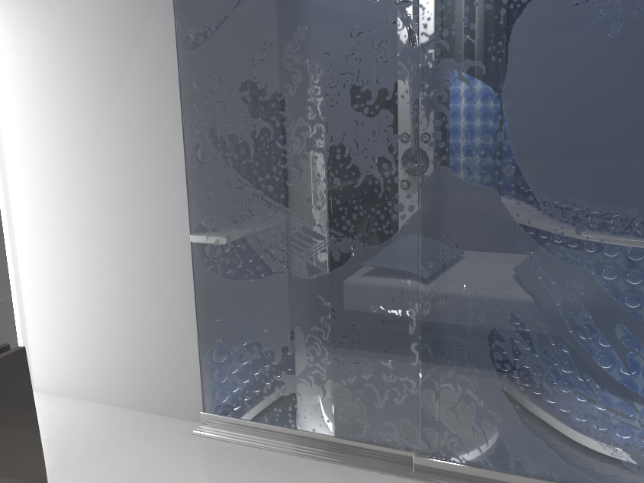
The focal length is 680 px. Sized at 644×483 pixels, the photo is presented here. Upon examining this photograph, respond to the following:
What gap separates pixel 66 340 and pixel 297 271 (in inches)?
55.0

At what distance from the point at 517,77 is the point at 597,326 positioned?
2.91ft

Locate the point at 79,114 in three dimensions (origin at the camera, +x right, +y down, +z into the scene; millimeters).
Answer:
(-1099, -578, 3070)

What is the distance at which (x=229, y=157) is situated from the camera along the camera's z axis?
277 cm

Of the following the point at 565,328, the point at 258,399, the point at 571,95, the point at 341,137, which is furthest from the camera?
the point at 258,399

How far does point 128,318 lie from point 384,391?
1290 mm

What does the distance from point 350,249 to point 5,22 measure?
6.41 ft

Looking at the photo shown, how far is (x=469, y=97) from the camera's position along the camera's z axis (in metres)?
2.31

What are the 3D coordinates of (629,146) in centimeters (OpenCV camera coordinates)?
(98, -30, 215)

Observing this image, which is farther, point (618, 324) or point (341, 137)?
point (341, 137)

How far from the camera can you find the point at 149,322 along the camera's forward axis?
316cm

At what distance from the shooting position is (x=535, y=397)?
8.01ft

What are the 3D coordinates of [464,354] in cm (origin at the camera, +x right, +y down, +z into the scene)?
(53, 42, 252)

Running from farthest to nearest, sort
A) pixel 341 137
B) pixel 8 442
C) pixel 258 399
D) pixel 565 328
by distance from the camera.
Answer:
pixel 258 399 → pixel 341 137 → pixel 565 328 → pixel 8 442

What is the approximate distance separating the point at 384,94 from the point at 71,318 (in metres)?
1.95

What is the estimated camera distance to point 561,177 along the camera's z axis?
7.38 ft

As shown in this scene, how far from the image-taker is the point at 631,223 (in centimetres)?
219

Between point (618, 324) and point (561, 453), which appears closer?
point (618, 324)

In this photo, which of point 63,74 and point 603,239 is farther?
point 63,74

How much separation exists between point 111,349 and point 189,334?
49 cm

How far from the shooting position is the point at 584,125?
7.17 feet

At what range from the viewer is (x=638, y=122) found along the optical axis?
6.96 ft

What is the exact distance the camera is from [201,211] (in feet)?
9.47
